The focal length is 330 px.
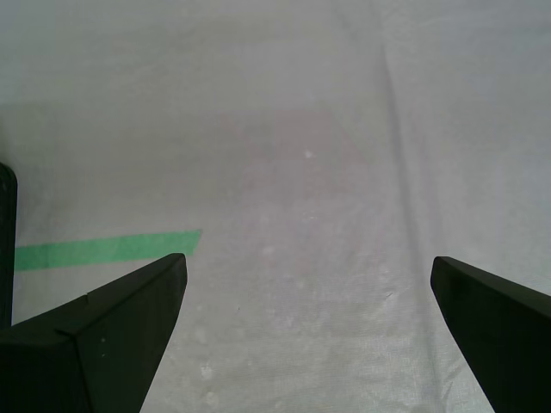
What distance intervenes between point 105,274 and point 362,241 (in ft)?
0.65

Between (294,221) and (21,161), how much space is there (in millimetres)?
226

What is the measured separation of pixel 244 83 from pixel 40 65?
0.17m

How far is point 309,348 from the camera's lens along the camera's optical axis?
0.788 feet

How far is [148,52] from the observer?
0.923 feet

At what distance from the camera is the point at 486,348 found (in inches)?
3.22

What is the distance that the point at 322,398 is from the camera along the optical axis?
0.23 m

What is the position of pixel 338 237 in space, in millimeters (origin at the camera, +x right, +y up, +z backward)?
(43, -22, -254)

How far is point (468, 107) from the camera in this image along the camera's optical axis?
273mm

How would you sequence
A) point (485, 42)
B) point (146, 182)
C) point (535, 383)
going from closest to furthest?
point (535, 383)
point (146, 182)
point (485, 42)

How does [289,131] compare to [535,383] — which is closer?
[535,383]

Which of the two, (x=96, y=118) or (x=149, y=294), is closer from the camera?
(x=149, y=294)

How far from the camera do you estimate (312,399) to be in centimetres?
23.4

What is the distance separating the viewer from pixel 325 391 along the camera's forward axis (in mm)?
235

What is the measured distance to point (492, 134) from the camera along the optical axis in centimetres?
26.9

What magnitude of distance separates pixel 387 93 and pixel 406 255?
13.3 cm

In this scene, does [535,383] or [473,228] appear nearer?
[535,383]

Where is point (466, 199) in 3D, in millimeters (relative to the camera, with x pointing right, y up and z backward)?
(144, 7, -259)

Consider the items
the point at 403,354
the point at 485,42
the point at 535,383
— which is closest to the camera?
the point at 535,383

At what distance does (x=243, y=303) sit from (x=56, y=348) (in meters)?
0.20

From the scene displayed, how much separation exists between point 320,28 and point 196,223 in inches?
7.71

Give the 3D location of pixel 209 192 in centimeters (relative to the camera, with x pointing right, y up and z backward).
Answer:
(-5.7, 1.2, -26.1)

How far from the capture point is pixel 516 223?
0.26 m
